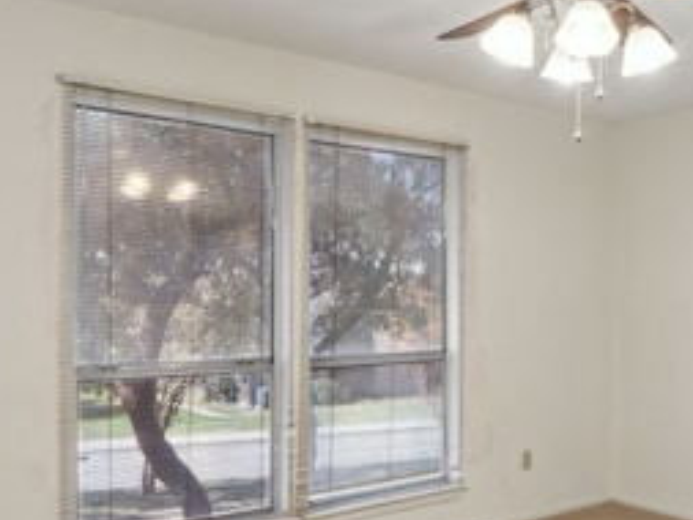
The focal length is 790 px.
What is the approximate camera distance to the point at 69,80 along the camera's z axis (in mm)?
3342

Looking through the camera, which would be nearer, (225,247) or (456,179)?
(225,247)

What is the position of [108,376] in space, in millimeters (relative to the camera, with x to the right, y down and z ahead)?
(-932, 482, 3405)

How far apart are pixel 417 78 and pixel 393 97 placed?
17 centimetres

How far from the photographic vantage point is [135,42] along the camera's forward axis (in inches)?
137

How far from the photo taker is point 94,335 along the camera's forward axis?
3.39m

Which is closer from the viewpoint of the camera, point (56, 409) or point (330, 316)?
point (56, 409)

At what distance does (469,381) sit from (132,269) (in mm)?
1820

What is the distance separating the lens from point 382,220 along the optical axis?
4099mm

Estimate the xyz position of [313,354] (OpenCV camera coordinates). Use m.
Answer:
(-0.13, 0.46, 3.85)

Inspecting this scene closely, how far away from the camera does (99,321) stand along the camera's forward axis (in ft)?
11.1

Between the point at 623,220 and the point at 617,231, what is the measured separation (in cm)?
8

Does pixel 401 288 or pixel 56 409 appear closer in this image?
pixel 56 409

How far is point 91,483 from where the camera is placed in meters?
3.39

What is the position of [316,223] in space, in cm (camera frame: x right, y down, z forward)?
(-12, -17, 388)

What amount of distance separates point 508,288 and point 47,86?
244cm

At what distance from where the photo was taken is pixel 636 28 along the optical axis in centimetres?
226

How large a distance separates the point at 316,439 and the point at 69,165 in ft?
5.29

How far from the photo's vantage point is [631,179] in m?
4.75

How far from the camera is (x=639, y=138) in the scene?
472cm

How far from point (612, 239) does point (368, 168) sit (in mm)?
1798
